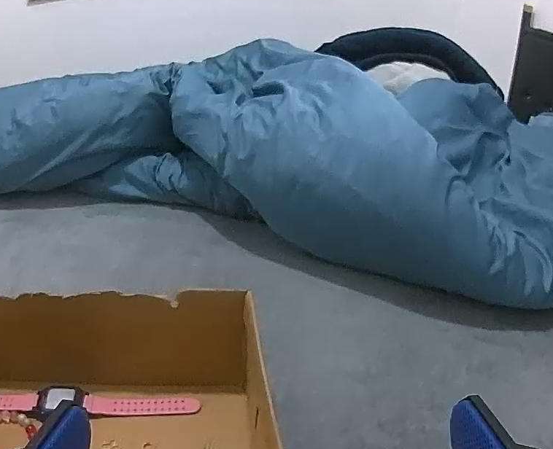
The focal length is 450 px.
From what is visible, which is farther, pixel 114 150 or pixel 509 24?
pixel 509 24

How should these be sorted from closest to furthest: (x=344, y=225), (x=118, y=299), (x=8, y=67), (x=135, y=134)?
1. (x=118, y=299)
2. (x=344, y=225)
3. (x=135, y=134)
4. (x=8, y=67)

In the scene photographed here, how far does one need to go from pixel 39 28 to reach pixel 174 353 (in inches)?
76.29

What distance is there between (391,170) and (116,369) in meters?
0.372

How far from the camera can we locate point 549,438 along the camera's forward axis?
0.360m

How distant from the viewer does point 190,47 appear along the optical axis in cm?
186.7

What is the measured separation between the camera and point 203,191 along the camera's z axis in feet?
2.506

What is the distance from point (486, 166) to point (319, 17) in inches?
54.64

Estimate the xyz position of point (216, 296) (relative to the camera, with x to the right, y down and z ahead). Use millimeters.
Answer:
(-51, 61, 376)

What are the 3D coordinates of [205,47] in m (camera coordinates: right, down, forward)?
(-0.310, -0.797, 1.874)

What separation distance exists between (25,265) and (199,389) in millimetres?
362

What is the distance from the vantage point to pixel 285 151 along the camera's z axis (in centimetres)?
56.7

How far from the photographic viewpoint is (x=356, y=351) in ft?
1.560

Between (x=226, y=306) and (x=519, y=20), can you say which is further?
(x=519, y=20)

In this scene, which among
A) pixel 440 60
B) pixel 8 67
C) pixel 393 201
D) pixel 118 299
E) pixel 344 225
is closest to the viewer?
pixel 118 299

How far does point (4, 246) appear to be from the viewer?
0.632 meters

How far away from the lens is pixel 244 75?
0.872 m

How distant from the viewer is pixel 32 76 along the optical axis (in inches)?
70.80

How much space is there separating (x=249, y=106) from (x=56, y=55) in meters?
1.625

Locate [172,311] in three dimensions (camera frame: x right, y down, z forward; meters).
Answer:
(-0.090, 0.074, 0.377)

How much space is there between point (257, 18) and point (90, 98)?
4.324 feet

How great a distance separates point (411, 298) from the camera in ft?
1.885

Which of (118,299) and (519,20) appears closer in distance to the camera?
(118,299)
